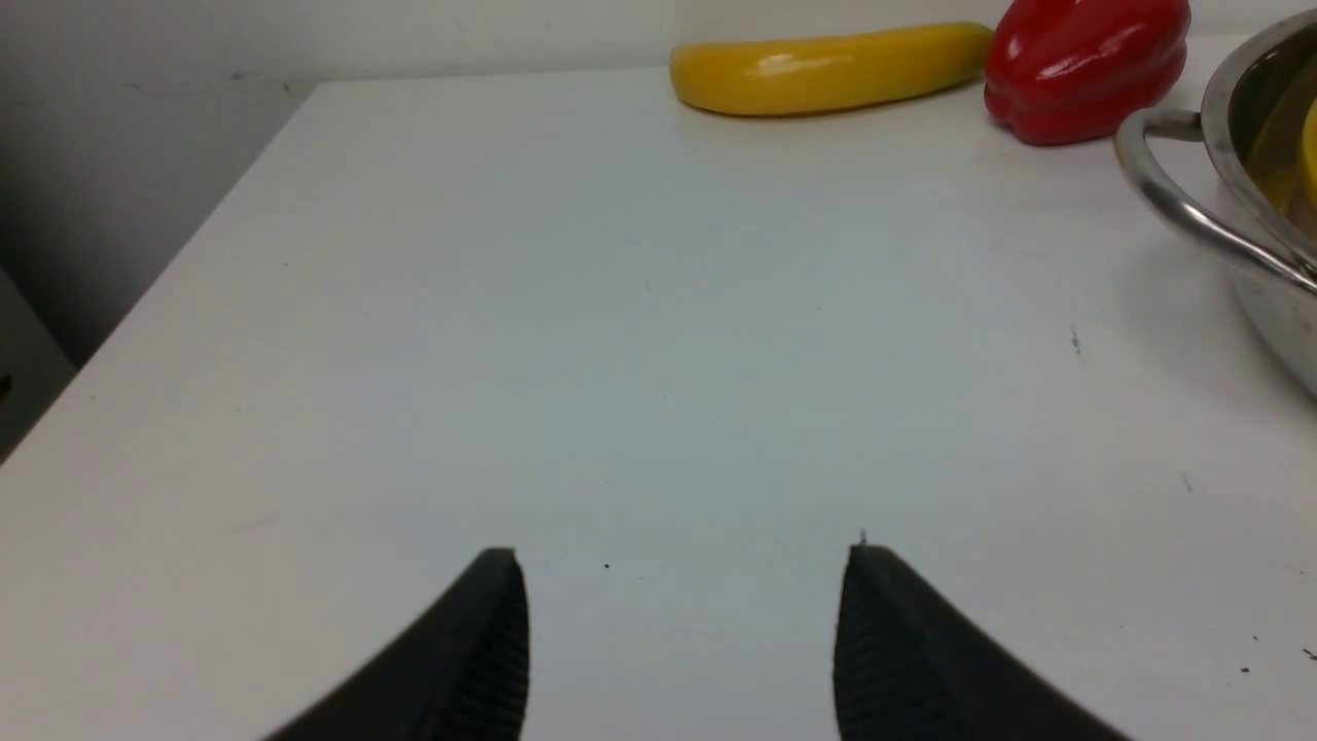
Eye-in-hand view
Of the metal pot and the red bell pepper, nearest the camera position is the metal pot.
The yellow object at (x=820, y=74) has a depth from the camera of 46.9 cm.
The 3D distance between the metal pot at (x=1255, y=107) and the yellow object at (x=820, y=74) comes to 19.6 cm.
